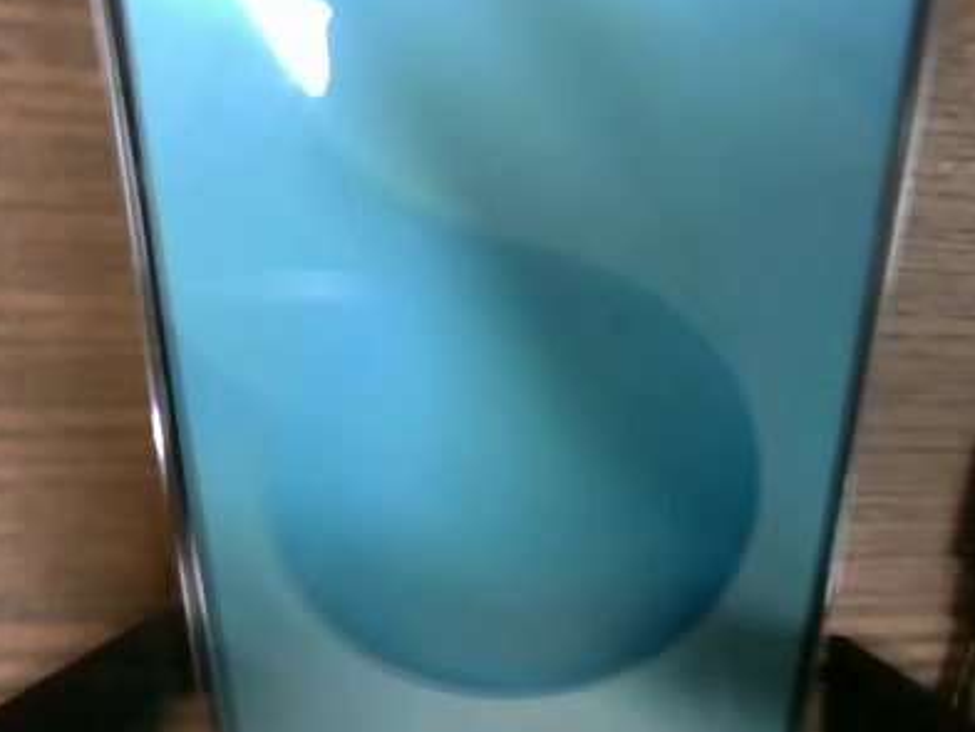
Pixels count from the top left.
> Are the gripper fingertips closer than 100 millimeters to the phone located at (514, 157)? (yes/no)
yes
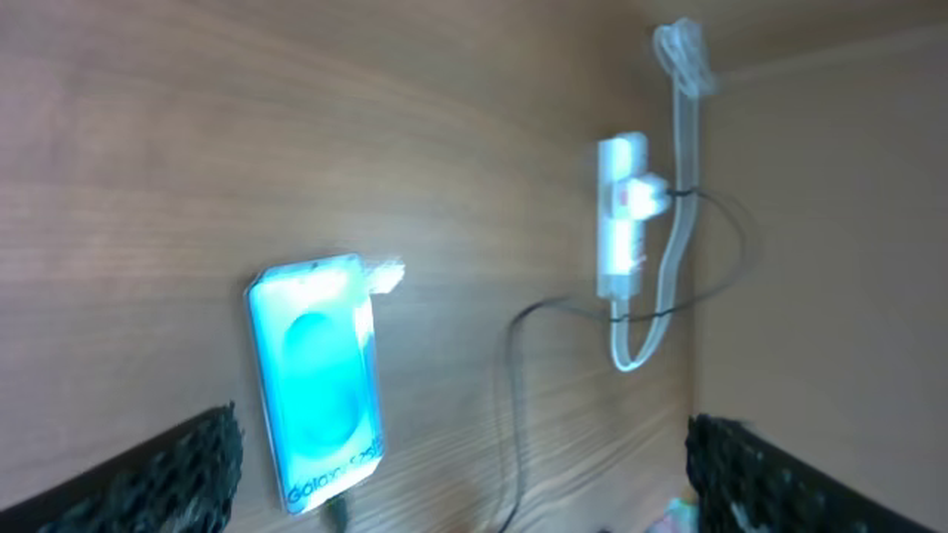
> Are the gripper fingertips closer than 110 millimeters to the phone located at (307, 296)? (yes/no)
no
